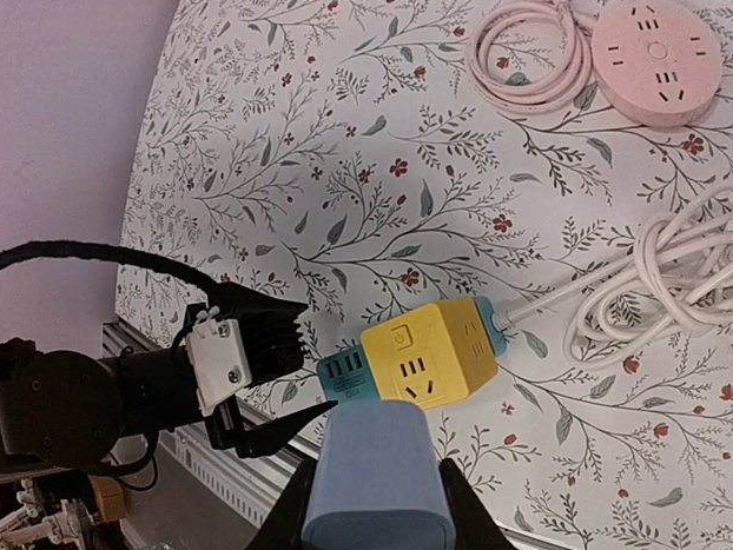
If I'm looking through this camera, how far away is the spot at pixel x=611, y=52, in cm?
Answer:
21.8
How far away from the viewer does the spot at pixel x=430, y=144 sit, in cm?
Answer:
32.7
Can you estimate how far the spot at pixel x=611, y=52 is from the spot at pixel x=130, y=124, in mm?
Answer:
780
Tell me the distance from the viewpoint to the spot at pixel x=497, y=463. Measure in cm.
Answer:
28.7
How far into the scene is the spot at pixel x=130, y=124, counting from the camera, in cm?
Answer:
65.3
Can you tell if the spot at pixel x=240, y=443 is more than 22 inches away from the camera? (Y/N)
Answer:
N.
